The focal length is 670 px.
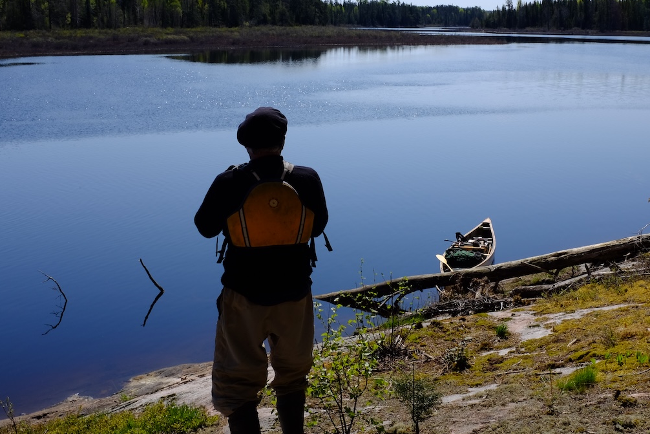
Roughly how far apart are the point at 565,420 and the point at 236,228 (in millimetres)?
2351

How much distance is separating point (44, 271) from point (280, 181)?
36.3 feet

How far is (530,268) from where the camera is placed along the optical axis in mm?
10381

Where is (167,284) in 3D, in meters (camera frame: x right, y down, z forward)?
(-3.06, 1.32, 13.22)

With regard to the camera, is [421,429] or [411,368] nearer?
[421,429]

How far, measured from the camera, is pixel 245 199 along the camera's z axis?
3967 mm

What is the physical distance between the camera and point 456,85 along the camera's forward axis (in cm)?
4758

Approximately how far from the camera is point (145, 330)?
1173 cm

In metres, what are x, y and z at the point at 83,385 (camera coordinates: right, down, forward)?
(-3.49, 2.44, 9.96)

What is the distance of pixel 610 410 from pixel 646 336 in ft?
5.23

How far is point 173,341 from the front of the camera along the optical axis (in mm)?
11309

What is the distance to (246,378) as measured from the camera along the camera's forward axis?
409 centimetres

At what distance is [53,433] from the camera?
6.57 metres

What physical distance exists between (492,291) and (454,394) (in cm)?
493

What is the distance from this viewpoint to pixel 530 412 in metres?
4.38

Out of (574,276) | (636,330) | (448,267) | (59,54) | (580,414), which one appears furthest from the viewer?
(59,54)

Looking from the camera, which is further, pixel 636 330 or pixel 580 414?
pixel 636 330

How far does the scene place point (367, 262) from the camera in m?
14.1

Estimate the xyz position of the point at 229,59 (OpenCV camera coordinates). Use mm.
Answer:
(-10356, -17107, 72885)

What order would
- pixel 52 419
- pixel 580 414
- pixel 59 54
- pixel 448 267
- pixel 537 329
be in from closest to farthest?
pixel 580 414 < pixel 537 329 < pixel 52 419 < pixel 448 267 < pixel 59 54

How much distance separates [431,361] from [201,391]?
2489mm

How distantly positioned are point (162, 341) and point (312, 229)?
7788 mm

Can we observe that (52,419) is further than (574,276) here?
No
